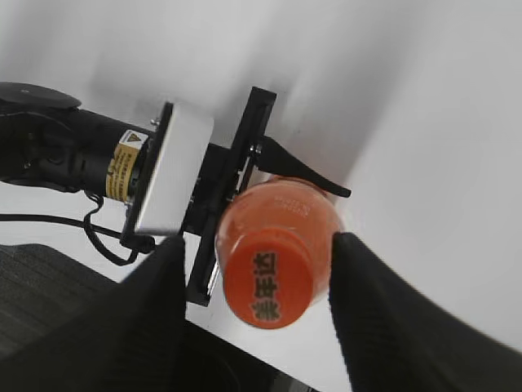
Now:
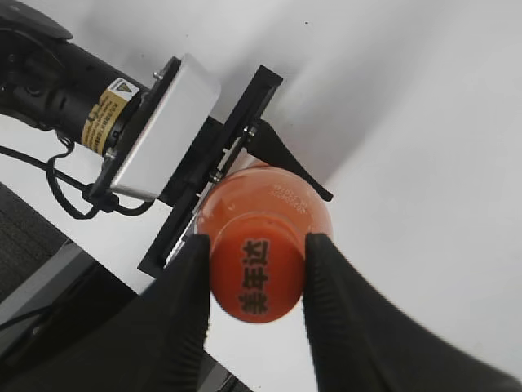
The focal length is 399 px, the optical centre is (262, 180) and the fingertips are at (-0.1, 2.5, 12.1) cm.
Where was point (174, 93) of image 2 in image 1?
[171, 135]
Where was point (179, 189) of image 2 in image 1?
[201, 218]
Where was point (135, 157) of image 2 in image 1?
[150, 199]
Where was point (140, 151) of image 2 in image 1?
[153, 193]
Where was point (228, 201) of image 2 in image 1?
[238, 220]
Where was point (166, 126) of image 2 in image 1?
[171, 166]
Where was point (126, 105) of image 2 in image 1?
[139, 153]
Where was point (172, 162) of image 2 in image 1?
[184, 196]
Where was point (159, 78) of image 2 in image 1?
[157, 124]
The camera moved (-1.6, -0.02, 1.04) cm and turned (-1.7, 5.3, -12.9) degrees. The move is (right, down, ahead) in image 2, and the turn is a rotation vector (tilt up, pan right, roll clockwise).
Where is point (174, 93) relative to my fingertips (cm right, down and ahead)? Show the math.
Match in image 1: (171, 135)
Lens distortion: small
Without the rotation = (171, 135) rotated by (1.7, -5.3, 12.9) degrees = (145, 98)
Shift in x = 145 - 174 = -29 px
Pixels from centre = 145 - 262 = -117 px
Depth = (focal length * move right - pixels from centre * move ahead) / shift = (399 * (-1.6) - (-117) * 1.04) / (-29) = (-638.4 - (-121.68)) / (-29) = -516.72 / (-29) = 17.8 cm
Right of the camera = (x - centre x) * depth / focal length = (174 - 262) * 17.8 / 399 = -3.9 cm
Down from the camera = (y - centre y) * depth / focal length = (93 - 180) * 17.8 / 399 = -3.9 cm
From the fingertips = (right, down, depth) - fingertips = (-3.9, -3.9, 17.8) - (-0.1, 2.5, 12.1) = (-3.8, -6.4, 5.7) cm
Between the fingers? no
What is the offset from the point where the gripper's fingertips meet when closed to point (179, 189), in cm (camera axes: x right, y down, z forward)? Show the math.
Match in image 1: (201, 218)
Lens distortion: small
Without the rotation = (201, 218) rotated by (1.7, -5.3, 12.9) degrees = (157, 188)
Shift in x = 157 - 179 = -22 px
Pixels from centre = 157 - 262 = -105 px
Depth = (focal length * move right - pixels from centre * move ahead) / shift = (399 * (-1.6) - (-105) * 1.04) / (-22) = (-638.4 - (-109.2)) / (-22) = -529.2 / (-22) = 24.1 cm
Right of the camera = (x - centre x) * depth / focal length = (179 - 262) * 24.1 / 399 = -5.0 cm
Down from the camera = (y - centre y) * depth / focal length = (189 - 180) * 24.1 / 399 = 0.5 cm
From the fingertips = (right, down, depth) - fingertips = (-5.0, 0.5, 24.1) - (-0.1, 2.5, 12.1) = (-4.9, -2.0, 12.0) cm
Between the fingers? no
